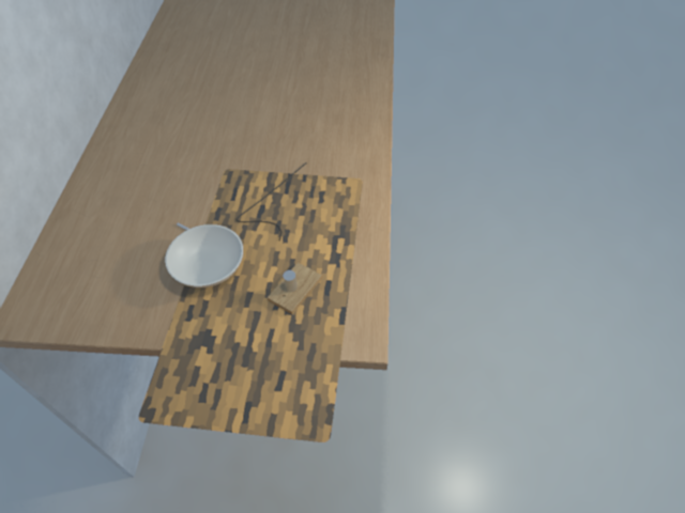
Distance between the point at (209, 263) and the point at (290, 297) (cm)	20
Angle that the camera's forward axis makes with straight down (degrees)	37
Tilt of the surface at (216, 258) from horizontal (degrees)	1
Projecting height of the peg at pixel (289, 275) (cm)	4
